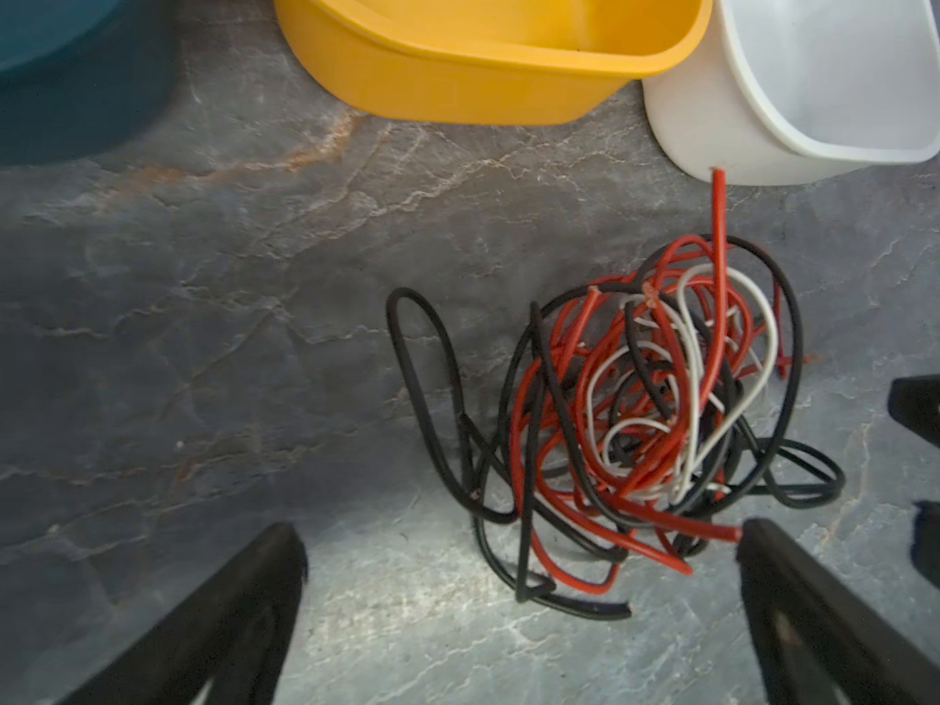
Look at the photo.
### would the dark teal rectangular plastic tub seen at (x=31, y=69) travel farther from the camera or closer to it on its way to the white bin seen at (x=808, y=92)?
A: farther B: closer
A

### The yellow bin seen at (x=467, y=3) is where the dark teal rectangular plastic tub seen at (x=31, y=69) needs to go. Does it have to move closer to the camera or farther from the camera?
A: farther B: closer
A

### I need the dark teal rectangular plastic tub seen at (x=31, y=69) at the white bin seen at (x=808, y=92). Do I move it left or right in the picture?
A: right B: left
A

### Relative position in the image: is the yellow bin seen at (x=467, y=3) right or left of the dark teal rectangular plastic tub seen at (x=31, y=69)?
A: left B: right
B

